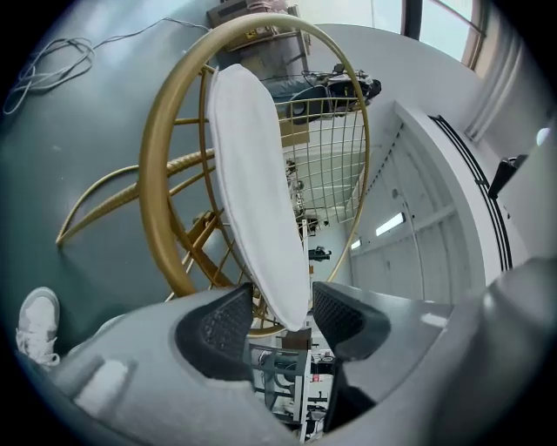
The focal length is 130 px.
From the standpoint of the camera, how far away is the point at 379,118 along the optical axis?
1717mm

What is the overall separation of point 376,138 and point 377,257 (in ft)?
10.505

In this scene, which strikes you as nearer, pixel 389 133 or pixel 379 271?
pixel 389 133

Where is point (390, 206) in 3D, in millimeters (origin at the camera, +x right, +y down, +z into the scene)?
(2640, -330, 2619)

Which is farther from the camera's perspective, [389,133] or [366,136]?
[389,133]

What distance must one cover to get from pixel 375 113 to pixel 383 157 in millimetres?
1219

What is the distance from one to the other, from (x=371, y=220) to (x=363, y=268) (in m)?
1.955

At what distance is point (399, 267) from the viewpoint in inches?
89.50

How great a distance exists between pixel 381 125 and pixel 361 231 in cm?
369.8

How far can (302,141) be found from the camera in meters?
2.378

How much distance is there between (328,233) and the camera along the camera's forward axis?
17.051 feet

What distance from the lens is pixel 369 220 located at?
3.846 metres

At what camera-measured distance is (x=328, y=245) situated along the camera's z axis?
508.7 centimetres

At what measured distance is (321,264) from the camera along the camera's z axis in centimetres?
499.3

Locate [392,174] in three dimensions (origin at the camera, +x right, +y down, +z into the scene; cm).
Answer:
(253.6, -103.7, 234.8)

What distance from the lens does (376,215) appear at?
132.47 inches

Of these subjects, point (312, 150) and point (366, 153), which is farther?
point (312, 150)

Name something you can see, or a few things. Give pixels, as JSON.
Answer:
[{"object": "gold ring", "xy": [157, 173]}]
